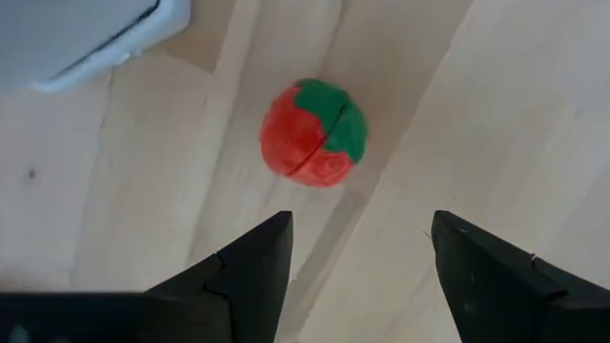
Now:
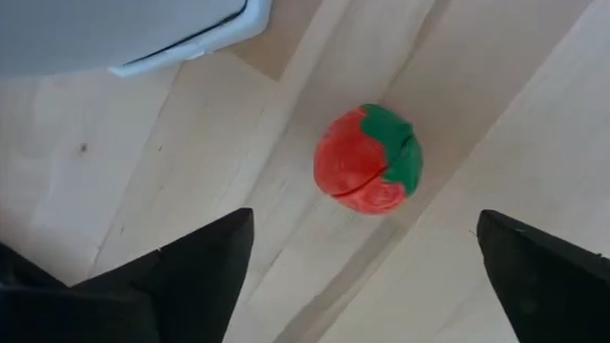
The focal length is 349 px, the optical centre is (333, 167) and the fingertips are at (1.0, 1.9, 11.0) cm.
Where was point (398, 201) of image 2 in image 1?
[347, 169]
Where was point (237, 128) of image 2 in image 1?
[183, 126]
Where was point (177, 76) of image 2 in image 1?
[111, 84]
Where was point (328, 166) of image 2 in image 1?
[271, 146]
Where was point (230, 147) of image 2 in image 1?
[180, 147]
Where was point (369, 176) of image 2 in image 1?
[312, 149]
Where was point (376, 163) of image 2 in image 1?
[314, 135]
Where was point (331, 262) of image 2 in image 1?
[303, 242]
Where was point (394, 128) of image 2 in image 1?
[329, 98]
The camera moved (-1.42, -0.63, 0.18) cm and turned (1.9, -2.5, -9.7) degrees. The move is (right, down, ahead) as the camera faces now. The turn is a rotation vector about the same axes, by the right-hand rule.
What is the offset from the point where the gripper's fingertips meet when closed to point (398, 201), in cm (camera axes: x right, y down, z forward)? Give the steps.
In image 1: (347, 169)
Lens distortion: small
Corrected for the turn = (347, 169) rotated by (-1.9, 2.5, 9.7) degrees = (361, 184)
Shift in x = 361 - 398 = -37 px
Pixels from centre = 361 - 333 = 28 px
Depth = (focal length * move right - pixels from centre * move ahead) / shift = (349 * (-1.42) - 28 * 0.18) / (-37) = (-495.58 - 5.04) / (-37) = -500.62 / (-37) = 13.5 cm
Right of the camera = (x - centre x) * depth / focal length = (398 - 333) * 13.5 / 349 = 2.5 cm
Down from the camera = (y - centre y) * depth / focal length = (201 - 167) * 13.5 / 349 = 1.3 cm
From the fingertips = (right, down, depth) - fingertips = (2.5, 1.3, 13.5) - (1.0, 1.9, 11.0) = (1.5, -0.6, 2.5) cm
Would closing now pinch that exact spot? no
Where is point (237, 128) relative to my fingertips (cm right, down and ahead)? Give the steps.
In image 1: (183, 126)
Lens distortion: small
Corrected for the turn = (183, 126) rotated by (-1.9, 2.5, 9.7) degrees = (209, 115)
Shift in x = 209 - 237 = -28 px
Pixels from centre = 209 - 333 = -124 px
Depth = (focal length * move right - pixels from centre * move ahead) / shift = (349 * (-1.42) - (-124) * 0.18) / (-28) = (-495.58 - (-22.32)) / (-28) = -473.26 / (-28) = 16.9 cm
Right of the camera = (x - centre x) * depth / focal length = (237 - 333) * 16.9 / 349 = -4.6 cm
Down from the camera = (y - centre y) * depth / focal length = (128 - 167) * 16.9 / 349 = -1.9 cm
From the fingertips = (right, down, depth) - fingertips = (-4.6, -1.9, 16.9) - (1.0, 1.9, 11.0) = (-5.6, -3.8, 5.9) cm
Would closing now pinch that exact spot? no
